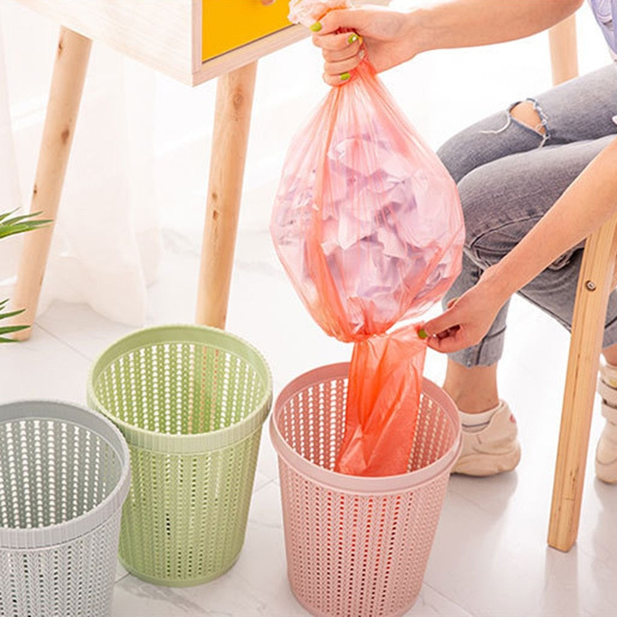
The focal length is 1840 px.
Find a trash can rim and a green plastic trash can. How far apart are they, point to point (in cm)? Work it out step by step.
Trash can rim: pixel (358, 481), depth ≈ 214.7 cm
Green plastic trash can: pixel (184, 446), depth ≈ 218.5 cm
Difference in the image plane ≈ 20.9 cm
Depth difference = 218.5 - 214.7 = 3.8 cm
Total distance = √(difference in the image plane² + depth difference²) = √(20.9² + 3.8²) = 21.2 cm
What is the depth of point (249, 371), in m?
2.343
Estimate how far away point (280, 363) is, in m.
2.743
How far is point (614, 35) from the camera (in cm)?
209.7
